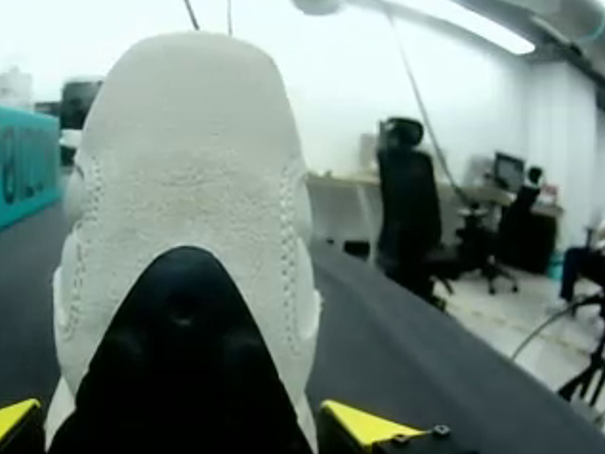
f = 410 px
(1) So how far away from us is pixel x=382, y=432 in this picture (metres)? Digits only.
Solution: 0.09
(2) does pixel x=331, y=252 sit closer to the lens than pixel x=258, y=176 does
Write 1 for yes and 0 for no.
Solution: 0
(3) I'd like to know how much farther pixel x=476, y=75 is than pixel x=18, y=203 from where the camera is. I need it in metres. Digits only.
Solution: 3.55
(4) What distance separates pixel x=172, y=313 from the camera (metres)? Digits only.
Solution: 0.07
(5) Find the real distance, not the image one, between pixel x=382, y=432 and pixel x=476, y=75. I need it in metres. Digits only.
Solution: 4.70
